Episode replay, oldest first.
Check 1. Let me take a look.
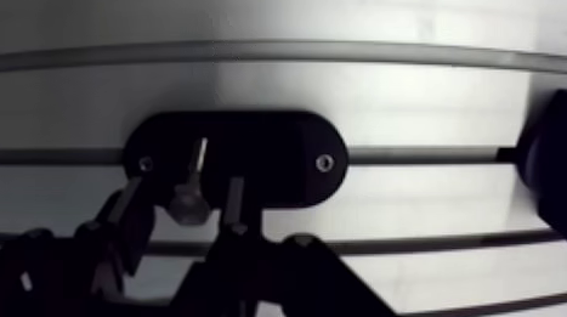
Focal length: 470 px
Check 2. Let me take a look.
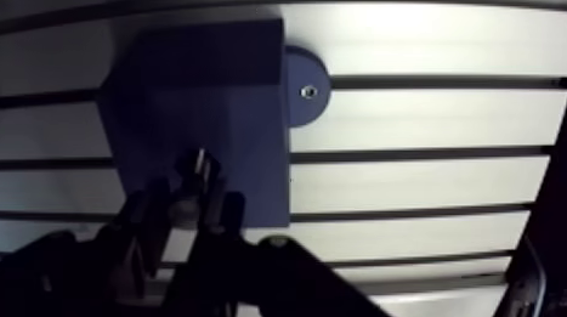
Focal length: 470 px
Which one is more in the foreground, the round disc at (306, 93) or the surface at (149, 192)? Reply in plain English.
Weighing the round disc at (306, 93) against the surface at (149, 192) for camera distance, the nearer is the surface at (149, 192).
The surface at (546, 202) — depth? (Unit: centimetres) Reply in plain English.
The distance between the lens and the surface at (546, 202) is 160.6 cm.
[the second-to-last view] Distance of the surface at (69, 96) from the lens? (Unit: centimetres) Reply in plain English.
The depth of the surface at (69, 96) is 20.7 cm.
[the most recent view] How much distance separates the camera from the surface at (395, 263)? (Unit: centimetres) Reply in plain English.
The surface at (395, 263) appears at a camera distance of 34.1 cm.
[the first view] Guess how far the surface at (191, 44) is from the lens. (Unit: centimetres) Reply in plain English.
Measured from the camera, the surface at (191, 44) is 20.9 cm away.
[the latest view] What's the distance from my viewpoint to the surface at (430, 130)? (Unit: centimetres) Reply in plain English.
The depth of the surface at (430, 130) is 26.5 cm.
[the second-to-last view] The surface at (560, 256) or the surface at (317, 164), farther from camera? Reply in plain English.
From the camera's viewpoint, the farther of the surface at (560, 256) and the surface at (317, 164) is the surface at (560, 256).
